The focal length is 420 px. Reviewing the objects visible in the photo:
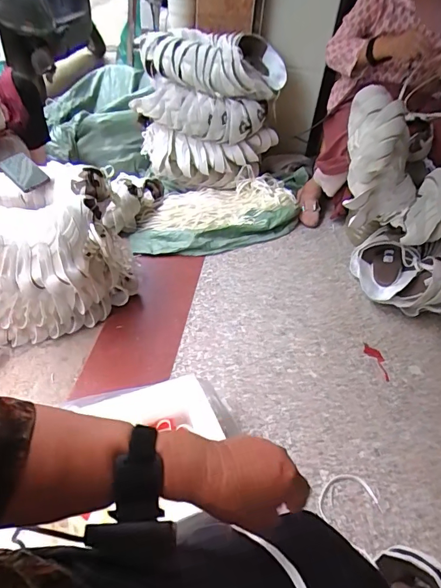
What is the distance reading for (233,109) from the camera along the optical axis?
1335mm

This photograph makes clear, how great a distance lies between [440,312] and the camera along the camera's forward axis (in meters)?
1.179

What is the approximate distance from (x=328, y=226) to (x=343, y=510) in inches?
37.82

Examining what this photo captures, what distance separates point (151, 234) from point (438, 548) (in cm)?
114.4

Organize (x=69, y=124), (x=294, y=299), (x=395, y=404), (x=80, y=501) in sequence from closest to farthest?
(x=80, y=501)
(x=395, y=404)
(x=294, y=299)
(x=69, y=124)

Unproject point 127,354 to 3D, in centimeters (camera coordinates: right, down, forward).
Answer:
(-24.8, 16.2, 111.5)

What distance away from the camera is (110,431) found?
0.338 m

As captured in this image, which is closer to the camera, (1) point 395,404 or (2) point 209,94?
(1) point 395,404

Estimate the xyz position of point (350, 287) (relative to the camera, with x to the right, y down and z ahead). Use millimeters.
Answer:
(402, -19, 1290)

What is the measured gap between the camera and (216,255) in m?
1.376

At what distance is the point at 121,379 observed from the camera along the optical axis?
1083 millimetres

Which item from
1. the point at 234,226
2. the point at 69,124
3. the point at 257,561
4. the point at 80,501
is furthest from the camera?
the point at 69,124

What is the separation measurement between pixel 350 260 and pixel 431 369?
16.50 inches

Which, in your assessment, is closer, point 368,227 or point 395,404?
point 395,404

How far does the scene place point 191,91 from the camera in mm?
1322

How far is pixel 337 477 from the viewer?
87.8cm

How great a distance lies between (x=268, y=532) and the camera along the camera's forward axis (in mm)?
435

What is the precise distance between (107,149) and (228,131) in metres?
0.628

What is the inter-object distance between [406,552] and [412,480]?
19.4 centimetres

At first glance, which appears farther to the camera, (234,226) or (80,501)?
(234,226)

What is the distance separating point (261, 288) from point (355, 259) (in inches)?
12.74

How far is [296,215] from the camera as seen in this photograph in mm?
1507

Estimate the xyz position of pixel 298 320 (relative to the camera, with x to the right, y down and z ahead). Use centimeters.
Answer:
(22.5, 7.6, 119.8)
